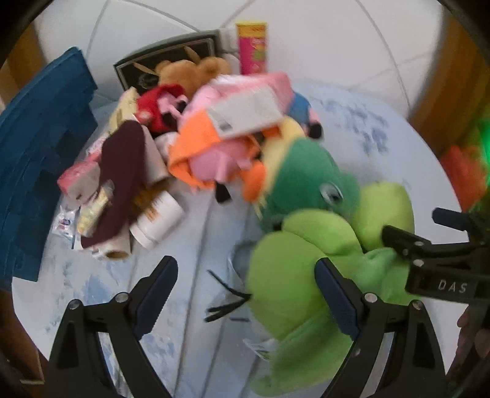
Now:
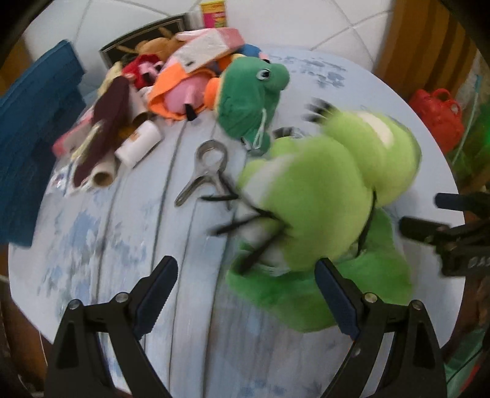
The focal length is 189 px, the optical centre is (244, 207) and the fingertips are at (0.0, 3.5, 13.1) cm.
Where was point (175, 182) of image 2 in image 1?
[203, 282]
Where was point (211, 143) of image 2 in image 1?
[246, 242]
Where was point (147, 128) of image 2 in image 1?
[168, 206]
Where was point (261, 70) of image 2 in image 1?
[327, 184]
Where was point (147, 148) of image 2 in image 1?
[169, 226]
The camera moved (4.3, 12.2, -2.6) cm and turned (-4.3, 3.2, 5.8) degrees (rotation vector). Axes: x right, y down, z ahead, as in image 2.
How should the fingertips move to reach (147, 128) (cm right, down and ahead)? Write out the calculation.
In image 1: (168, 206)
Lens distortion: too large to triangulate
Estimated depth: about 26.4 cm
Right of the camera: about -16.2 cm
Down from the camera: about -13.1 cm
From the fingertips = (right, down, depth) - fingertips = (-16.2, -13.1, 26.4) - (0.0, 3.5, 13.1) = (-16.2, -16.6, 13.3) cm
Would closing now pinch that exact spot? no
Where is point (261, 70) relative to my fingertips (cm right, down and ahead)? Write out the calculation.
In image 1: (327, 184)
Lens distortion: too large to triangulate
Estimated depth: about 17.9 cm
Right of the camera: about 1.9 cm
Down from the camera: about -16.0 cm
From the fingertips = (right, down, depth) - fingertips = (1.9, -16.0, 17.9) - (0.0, 3.5, 13.1) = (1.9, -19.5, 4.8) cm
Would closing now pinch that exact spot? no
